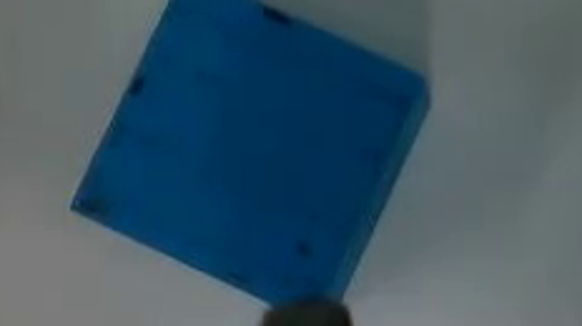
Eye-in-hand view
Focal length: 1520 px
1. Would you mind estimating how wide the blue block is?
About 52 millimeters
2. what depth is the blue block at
About 280 millimeters
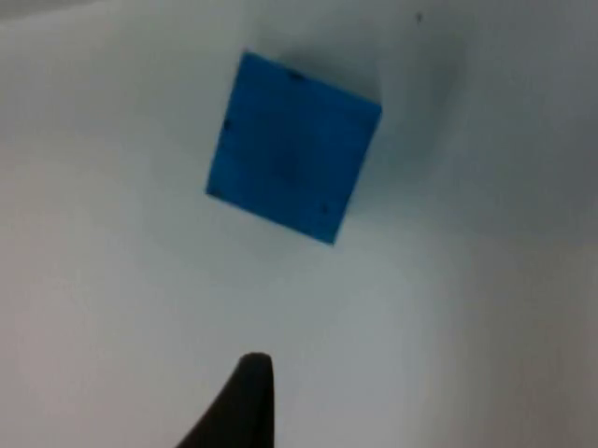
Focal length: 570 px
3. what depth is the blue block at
About 194 millimeters
